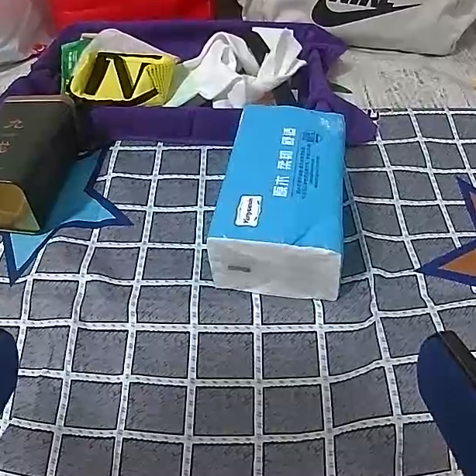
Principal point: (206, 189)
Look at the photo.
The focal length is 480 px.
1. Provide the 3D position vector of the blue tissue pack in the camera's frame, axes x right, y down, z forward, in millimeters.
(36, 22, 300)
